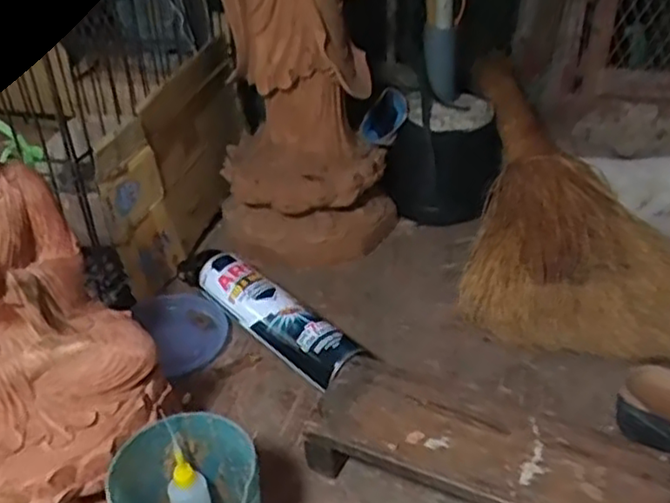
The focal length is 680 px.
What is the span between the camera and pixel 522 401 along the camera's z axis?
706 mm

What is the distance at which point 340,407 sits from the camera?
624 mm

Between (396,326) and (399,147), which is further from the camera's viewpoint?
(399,147)

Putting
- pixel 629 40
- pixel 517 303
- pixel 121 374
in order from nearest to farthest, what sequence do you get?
1. pixel 121 374
2. pixel 517 303
3. pixel 629 40

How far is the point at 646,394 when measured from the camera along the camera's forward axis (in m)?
0.640

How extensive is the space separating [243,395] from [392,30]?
22.38 inches

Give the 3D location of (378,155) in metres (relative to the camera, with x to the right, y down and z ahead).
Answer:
(0.058, -0.126, 0.893)

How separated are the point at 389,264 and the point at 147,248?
30.5 cm

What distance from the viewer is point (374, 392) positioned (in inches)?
24.94

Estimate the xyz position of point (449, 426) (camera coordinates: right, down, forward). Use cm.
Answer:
(10.1, 15.5, 60.4)

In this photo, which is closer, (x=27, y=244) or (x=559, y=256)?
(x=27, y=244)

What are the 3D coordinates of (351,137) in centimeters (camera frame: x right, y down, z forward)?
(2.1, -15.0, 90.0)

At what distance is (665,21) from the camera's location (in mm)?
772

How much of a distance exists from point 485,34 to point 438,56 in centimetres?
10.6

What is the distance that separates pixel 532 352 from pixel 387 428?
219 millimetres

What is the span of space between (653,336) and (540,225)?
168 mm

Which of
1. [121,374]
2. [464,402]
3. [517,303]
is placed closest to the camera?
[121,374]

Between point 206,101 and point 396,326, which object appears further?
point 206,101

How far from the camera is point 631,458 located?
56.4 centimetres

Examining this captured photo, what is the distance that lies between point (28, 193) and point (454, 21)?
569 mm

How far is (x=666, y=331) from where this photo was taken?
71.7 centimetres

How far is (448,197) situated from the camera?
900mm

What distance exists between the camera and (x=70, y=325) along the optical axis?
21.65 inches
